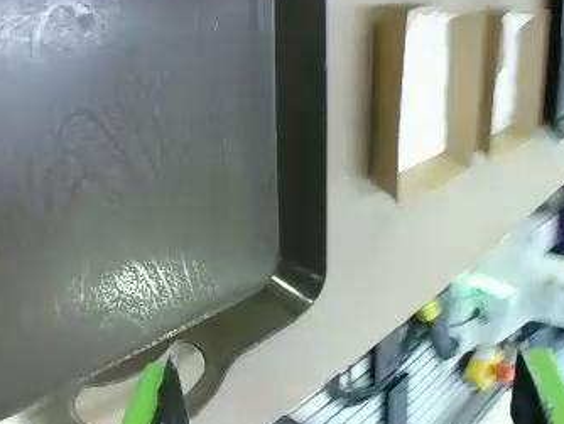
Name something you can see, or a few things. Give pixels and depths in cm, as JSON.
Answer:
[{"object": "brown tray", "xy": [22, 134], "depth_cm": 24.9}]

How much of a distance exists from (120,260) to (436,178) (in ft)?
1.027

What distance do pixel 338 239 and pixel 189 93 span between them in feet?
0.607

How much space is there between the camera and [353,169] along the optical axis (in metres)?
0.447

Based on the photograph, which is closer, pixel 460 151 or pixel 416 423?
pixel 460 151

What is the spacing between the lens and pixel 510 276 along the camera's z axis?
3.295 ft

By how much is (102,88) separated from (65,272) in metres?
0.089

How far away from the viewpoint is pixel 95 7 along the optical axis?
259mm

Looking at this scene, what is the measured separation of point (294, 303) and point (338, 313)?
9.4 centimetres

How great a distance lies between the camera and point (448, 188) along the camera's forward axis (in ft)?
1.883

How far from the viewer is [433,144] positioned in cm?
53.0

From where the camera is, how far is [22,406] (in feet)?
0.904

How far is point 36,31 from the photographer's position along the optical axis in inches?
9.47

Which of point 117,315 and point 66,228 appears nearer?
point 66,228

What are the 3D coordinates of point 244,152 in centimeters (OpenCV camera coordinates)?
(-2.2, -3.4, 35.3)

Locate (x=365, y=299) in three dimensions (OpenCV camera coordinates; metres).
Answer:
(0.069, 0.073, 0.501)

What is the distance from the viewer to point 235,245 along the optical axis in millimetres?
367

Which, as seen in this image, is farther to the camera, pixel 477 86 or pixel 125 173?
pixel 477 86
